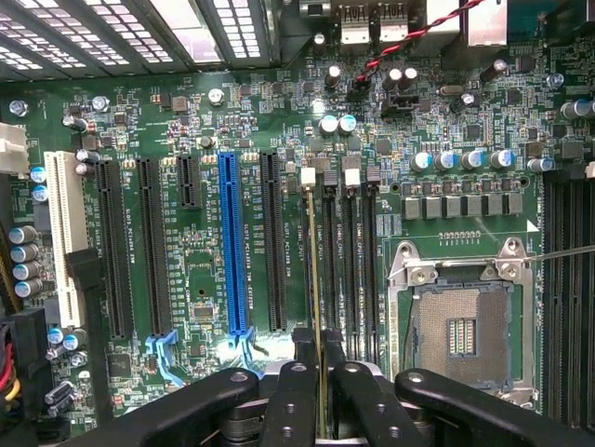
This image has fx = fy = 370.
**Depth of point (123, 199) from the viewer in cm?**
18.8

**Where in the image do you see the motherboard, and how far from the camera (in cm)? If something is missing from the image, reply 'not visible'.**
(204, 270), 19.1 centimeters

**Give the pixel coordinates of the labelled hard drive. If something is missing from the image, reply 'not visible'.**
not visible

